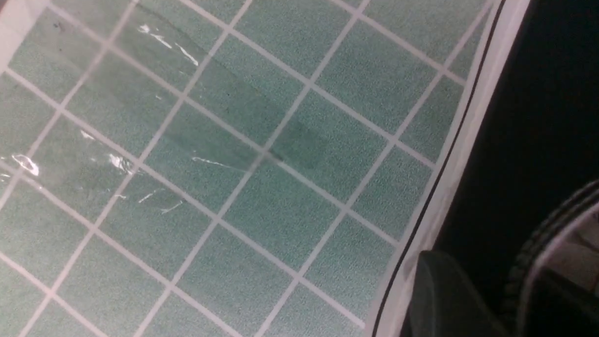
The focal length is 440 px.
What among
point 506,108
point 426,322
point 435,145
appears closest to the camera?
point 426,322

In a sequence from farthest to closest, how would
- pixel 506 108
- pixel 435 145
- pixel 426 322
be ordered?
pixel 435 145 > pixel 506 108 > pixel 426 322

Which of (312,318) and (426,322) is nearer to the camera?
(426,322)

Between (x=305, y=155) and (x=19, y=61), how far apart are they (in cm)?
15.8

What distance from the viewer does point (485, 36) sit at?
211mm

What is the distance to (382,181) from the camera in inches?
8.33

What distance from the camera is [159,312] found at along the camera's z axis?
0.219 meters

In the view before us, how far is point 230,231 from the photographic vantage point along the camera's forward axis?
0.713 feet

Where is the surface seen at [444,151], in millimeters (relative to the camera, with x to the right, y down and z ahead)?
(68, -8, 210)

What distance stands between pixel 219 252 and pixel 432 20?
15.2cm

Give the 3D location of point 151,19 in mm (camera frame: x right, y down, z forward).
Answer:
(-76, -76, 228)

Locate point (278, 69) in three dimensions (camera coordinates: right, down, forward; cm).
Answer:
(-1.0, -4.9, 22.0)

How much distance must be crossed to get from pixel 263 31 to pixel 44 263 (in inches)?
6.36

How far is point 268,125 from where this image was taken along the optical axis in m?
0.219

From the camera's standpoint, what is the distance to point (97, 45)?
0.752 ft

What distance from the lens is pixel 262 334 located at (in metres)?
0.213

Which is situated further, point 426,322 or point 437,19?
point 437,19

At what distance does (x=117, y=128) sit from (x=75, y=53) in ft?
0.148

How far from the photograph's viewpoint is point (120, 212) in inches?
8.79

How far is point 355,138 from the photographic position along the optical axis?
214 millimetres

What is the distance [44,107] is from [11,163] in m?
0.034

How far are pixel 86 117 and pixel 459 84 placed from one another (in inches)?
7.30
